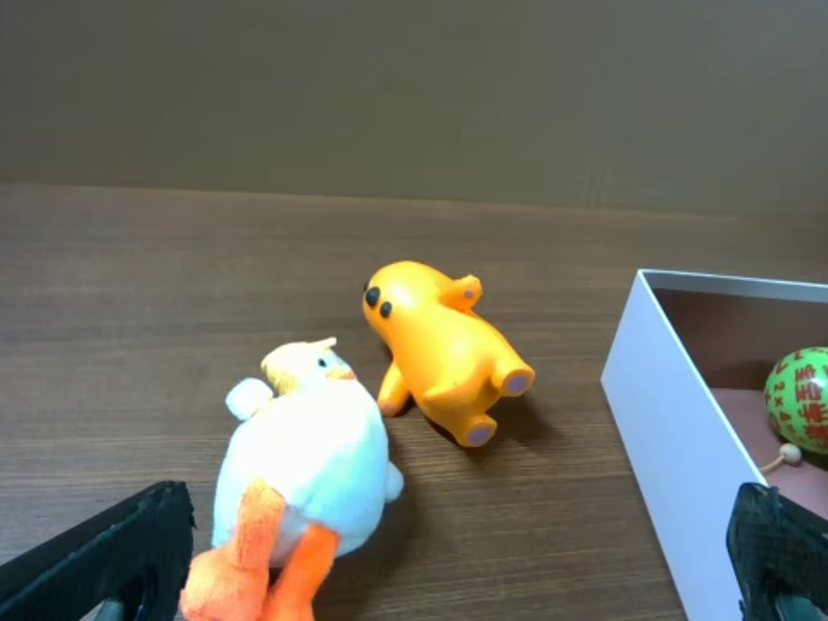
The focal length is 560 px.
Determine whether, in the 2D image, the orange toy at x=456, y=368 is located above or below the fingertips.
Above.

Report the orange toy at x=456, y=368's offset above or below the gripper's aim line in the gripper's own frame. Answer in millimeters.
Down: 90 mm.

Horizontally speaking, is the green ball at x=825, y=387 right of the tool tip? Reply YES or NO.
YES.

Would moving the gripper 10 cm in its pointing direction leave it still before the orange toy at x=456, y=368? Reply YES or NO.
YES.

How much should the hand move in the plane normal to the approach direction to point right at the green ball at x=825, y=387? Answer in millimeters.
Right: 212 mm and down: 110 mm.

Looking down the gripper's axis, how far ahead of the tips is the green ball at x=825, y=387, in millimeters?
Approximately 202 mm.

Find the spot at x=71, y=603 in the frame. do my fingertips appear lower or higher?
Higher.

